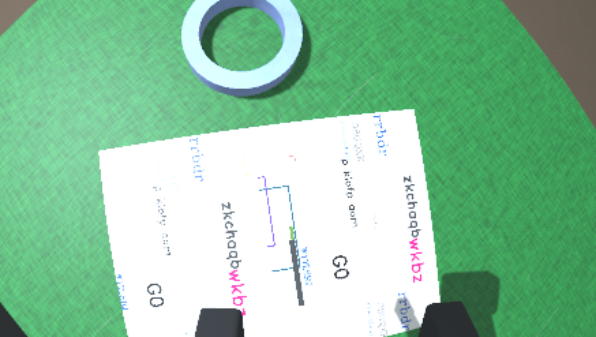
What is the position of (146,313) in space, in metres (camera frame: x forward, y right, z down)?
(0.333, -0.136, 0.129)

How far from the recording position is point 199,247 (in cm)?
34.4

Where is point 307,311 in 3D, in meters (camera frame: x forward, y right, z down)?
(0.351, 0.009, 0.128)

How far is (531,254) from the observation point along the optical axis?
1.267ft

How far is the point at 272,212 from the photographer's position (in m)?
0.355

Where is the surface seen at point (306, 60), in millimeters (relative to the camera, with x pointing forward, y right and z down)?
(372, 8, -100)

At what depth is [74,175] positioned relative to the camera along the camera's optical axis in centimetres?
33.5

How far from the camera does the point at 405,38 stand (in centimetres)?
38.7

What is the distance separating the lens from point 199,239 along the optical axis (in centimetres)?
34.5

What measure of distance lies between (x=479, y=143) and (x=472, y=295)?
0.154 m

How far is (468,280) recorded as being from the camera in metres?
0.374

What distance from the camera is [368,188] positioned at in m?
0.368

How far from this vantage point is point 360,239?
1.191 feet
